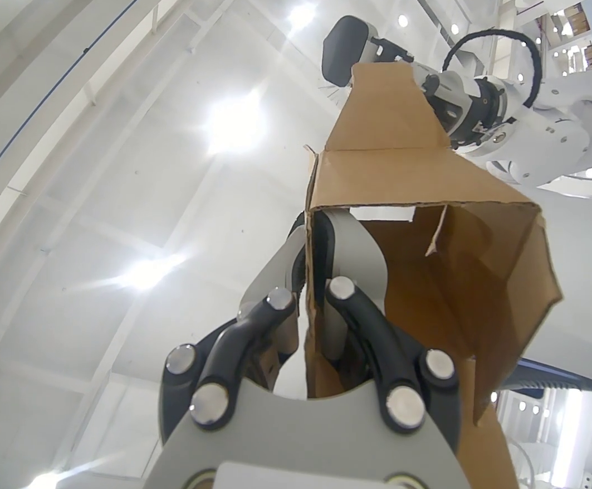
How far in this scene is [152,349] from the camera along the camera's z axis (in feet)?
10.99

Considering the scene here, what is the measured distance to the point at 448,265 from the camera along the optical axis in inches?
6.63

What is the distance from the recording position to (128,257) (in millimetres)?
3068

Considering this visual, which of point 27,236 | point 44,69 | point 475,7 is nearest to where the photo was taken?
point 44,69

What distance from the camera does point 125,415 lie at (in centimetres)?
329.3

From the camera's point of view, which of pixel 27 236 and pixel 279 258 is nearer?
pixel 279 258

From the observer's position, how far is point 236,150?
3279 millimetres

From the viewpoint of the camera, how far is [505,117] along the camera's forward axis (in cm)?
21.4

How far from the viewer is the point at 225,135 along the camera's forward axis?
126.65 inches

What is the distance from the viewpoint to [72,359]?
295.3 cm

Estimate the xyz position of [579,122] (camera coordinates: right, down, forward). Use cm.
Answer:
(26.8, -11.2, 21.7)

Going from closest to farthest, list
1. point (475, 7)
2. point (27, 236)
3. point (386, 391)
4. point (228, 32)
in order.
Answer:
1. point (386, 391)
2. point (27, 236)
3. point (228, 32)
4. point (475, 7)

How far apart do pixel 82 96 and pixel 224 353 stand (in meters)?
3.42

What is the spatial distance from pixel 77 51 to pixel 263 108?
2045 millimetres

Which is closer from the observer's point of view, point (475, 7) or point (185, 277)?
point (185, 277)

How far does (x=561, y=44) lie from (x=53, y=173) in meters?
7.41

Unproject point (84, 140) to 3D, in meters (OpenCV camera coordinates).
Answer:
(-2.290, -1.122, 2.697)

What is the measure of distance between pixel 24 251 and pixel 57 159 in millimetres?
1022

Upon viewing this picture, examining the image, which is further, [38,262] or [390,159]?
[38,262]

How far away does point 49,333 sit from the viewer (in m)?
2.81

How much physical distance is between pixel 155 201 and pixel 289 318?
3.45 m

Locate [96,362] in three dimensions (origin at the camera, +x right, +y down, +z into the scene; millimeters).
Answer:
(-2305, 1365, 3064)

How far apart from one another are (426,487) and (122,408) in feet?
14.26
